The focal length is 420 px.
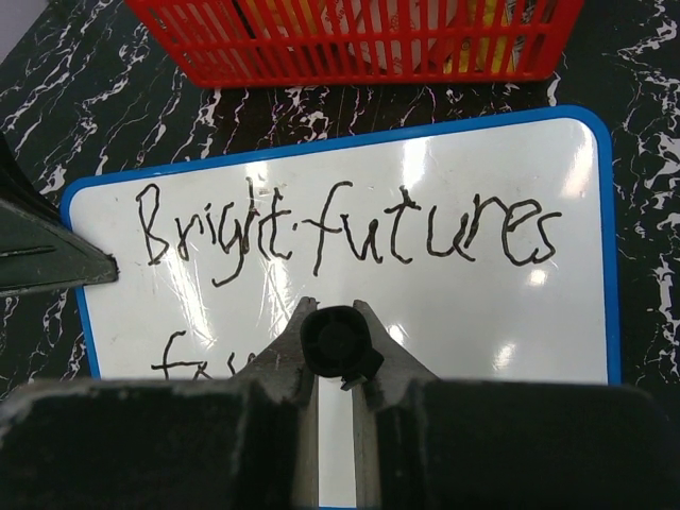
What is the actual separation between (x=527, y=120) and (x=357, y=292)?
11.6cm

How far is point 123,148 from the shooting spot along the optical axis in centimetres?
46.7

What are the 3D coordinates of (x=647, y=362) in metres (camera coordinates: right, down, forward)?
(0.195, 0.066, 0.265)

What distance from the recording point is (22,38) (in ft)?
2.083

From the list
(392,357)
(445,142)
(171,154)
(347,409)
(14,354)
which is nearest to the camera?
(392,357)

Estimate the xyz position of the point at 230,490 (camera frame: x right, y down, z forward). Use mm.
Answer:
(-10, 20, 36)

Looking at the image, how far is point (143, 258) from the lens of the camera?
241mm

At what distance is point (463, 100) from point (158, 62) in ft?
1.284

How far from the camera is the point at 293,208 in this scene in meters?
0.219

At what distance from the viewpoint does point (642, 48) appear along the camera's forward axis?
382 millimetres

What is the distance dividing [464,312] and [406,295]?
3.0 cm

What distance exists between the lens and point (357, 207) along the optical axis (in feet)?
0.697

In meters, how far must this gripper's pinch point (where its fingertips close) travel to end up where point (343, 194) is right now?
0.083

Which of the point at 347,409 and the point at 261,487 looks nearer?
the point at 261,487

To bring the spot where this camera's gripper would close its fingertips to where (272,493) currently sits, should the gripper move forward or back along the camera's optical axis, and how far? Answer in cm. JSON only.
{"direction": "back", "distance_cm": 9.4}

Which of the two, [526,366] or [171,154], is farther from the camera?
[171,154]

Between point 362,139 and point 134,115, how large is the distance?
40.0cm

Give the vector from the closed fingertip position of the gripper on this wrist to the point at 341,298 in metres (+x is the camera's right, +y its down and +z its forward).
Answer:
(0.000, 0.001, 0.071)

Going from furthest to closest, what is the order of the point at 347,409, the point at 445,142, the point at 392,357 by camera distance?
1. the point at 347,409
2. the point at 445,142
3. the point at 392,357

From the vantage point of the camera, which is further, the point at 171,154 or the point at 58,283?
the point at 171,154

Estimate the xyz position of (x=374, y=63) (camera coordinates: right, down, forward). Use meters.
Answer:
(0.028, -0.185, 0.390)

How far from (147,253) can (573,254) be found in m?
0.227

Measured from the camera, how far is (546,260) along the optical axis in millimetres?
198

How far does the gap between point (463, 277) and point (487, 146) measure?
0.210 feet

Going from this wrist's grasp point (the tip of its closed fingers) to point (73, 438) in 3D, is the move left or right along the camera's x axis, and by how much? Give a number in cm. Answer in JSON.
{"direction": "left", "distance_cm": 1.9}

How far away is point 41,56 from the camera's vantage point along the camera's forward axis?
59.7 centimetres

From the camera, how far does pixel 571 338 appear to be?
0.657ft
